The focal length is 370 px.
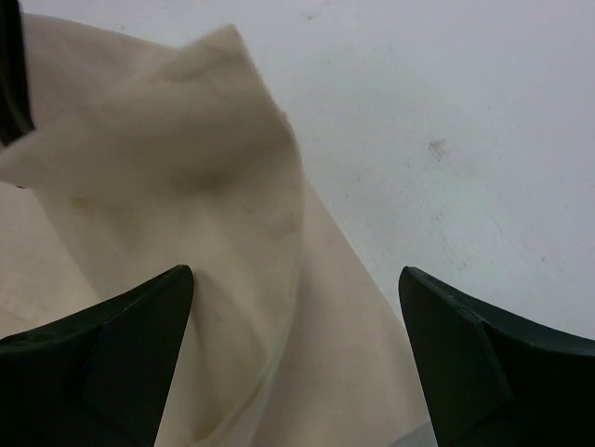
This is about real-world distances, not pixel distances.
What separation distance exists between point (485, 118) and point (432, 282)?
0.229 m

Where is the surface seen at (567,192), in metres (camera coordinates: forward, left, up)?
(0.257, -0.193, 0.021)

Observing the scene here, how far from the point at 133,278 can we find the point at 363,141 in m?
0.204

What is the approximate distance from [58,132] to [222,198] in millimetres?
68

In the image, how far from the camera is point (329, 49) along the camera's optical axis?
1.140ft

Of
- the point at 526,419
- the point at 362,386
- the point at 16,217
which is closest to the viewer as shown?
the point at 526,419

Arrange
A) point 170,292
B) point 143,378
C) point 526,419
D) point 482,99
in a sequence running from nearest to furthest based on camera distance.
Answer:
point 526,419, point 143,378, point 170,292, point 482,99

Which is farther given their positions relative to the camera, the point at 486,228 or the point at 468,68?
the point at 468,68

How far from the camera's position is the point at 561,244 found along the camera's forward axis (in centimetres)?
24.2

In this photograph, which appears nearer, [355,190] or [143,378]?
[143,378]

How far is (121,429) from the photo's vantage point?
3.58 inches

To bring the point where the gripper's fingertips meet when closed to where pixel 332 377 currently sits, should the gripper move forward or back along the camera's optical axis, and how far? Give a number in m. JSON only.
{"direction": "forward", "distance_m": 0.047}

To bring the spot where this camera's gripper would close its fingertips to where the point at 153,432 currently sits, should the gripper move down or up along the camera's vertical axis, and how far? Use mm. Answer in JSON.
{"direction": "down", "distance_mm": 46}

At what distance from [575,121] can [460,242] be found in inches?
5.53

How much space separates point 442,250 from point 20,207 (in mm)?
284

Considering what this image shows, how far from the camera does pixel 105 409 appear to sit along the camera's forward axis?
3.30 inches

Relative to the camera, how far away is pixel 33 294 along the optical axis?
0.218 meters

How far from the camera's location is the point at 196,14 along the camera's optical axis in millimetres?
399

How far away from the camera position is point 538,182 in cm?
26.3

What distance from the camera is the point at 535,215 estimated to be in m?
0.253

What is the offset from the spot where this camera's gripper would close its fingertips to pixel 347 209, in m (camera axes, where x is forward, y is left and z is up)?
(0.125, -0.042, 0.028)

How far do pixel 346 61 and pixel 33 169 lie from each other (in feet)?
0.909

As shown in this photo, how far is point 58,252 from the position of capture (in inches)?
8.97

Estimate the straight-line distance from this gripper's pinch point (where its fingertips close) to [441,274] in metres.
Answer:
0.139

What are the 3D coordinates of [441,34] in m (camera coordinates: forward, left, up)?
(0.336, -0.135, 0.173)

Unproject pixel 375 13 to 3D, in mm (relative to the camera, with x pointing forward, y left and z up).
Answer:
(359, -79, 206)

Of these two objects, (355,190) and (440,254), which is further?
(355,190)
